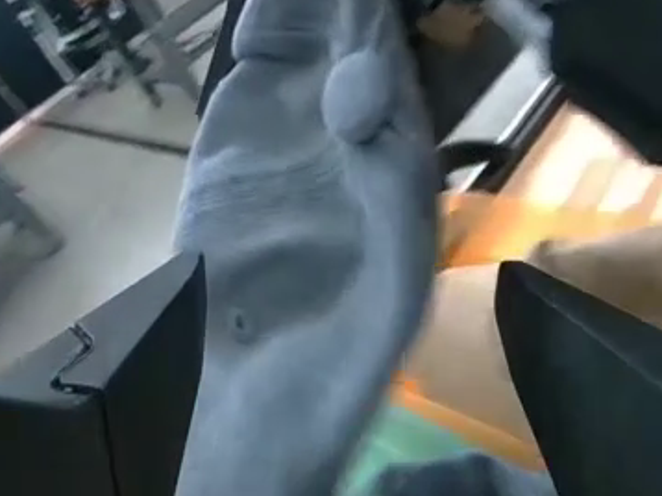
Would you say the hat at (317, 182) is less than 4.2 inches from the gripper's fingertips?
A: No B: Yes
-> B
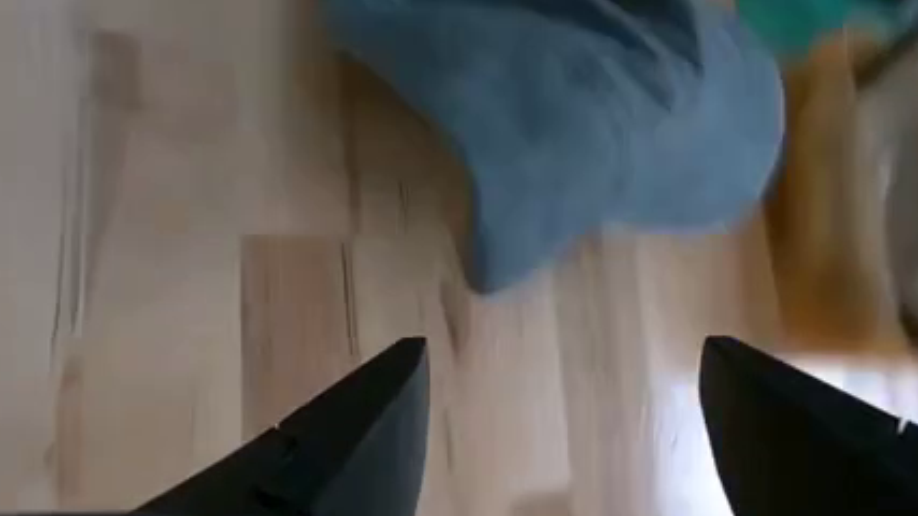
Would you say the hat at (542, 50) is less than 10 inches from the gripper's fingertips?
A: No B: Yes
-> B
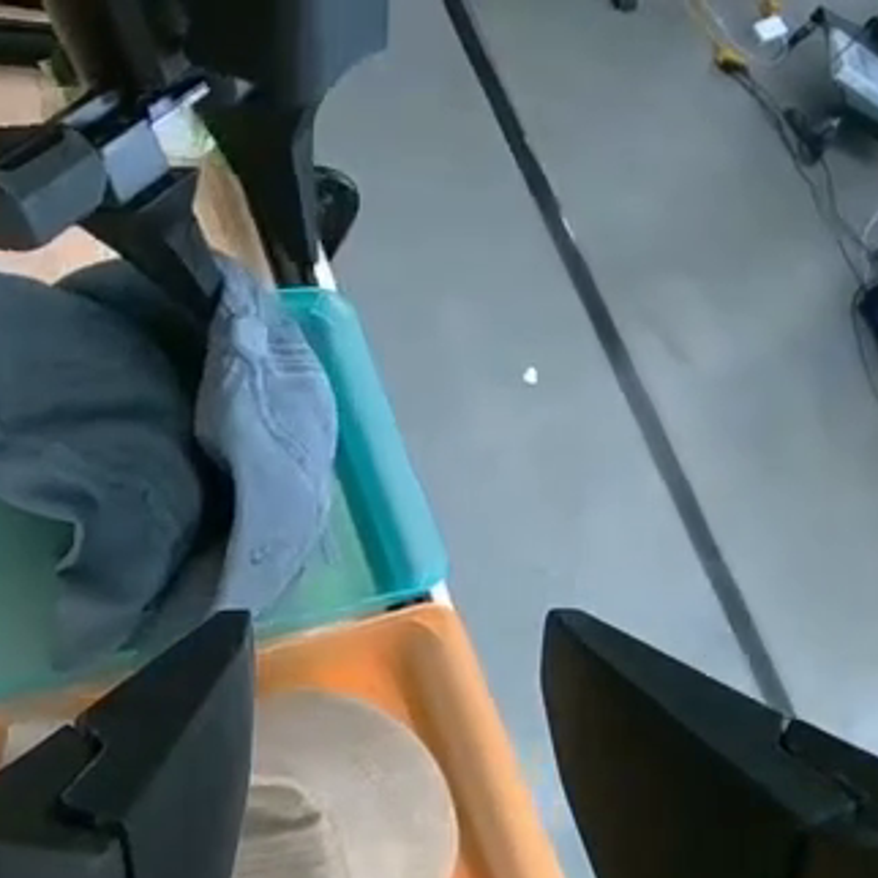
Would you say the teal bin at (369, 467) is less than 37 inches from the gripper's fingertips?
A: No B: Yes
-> B
